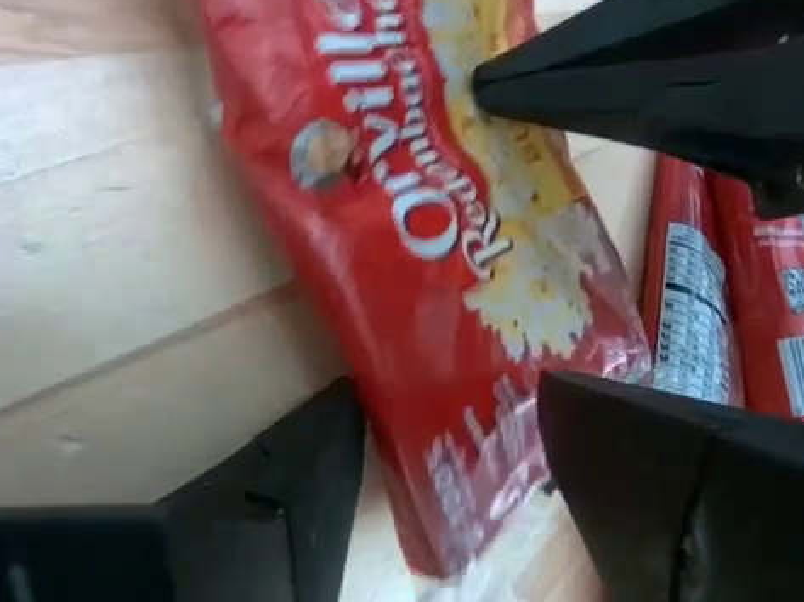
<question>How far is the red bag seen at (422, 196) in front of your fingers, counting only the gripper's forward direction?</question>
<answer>0.015m</answer>
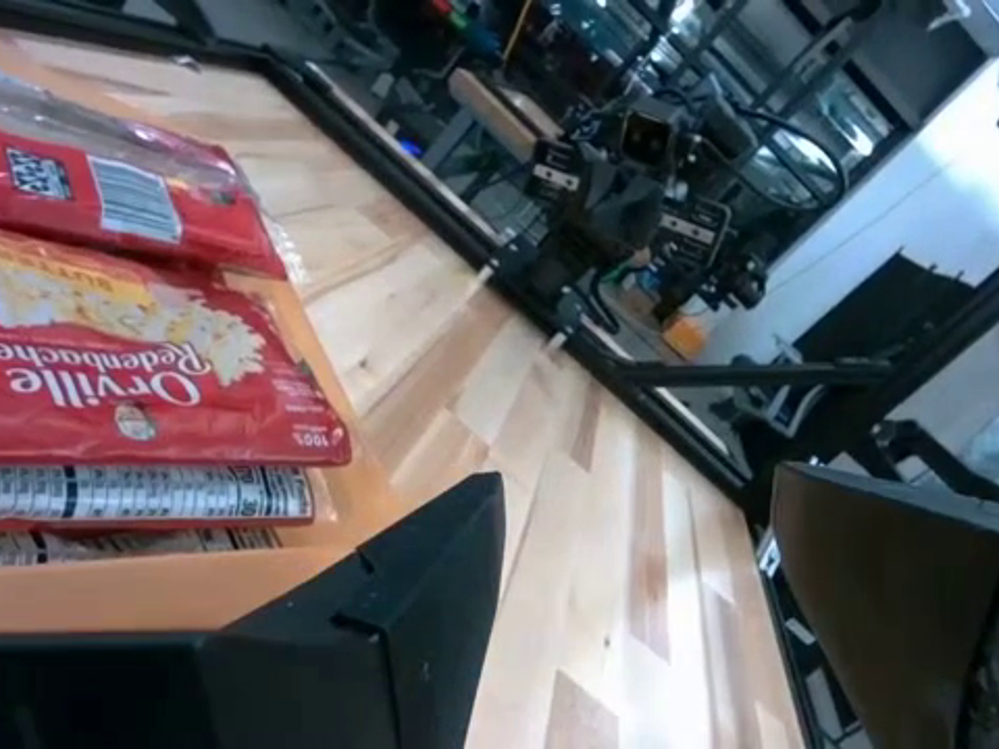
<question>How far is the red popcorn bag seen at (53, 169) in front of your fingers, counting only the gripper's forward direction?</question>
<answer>0.187m</answer>
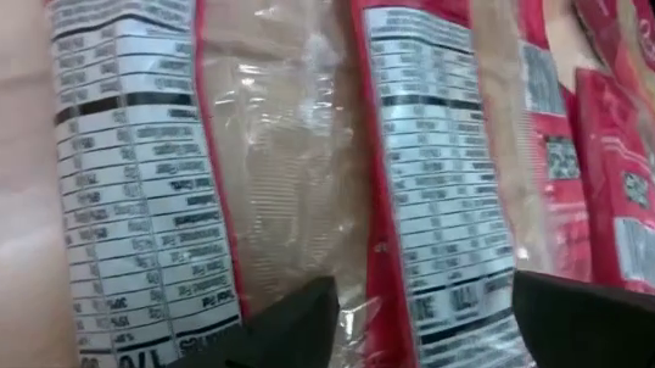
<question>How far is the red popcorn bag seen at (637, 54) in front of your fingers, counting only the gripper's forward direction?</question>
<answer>0.202m</answer>
